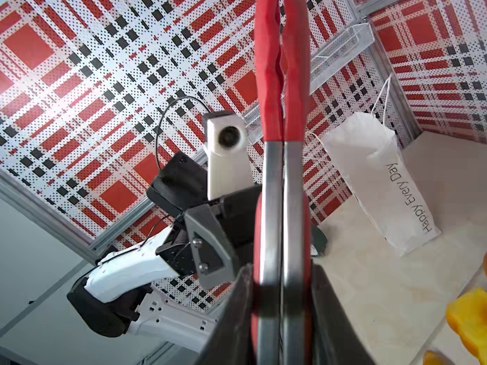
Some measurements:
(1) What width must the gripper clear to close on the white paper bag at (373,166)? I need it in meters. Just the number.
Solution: 0.112
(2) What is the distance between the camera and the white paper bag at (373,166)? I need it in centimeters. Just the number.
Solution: 47.0
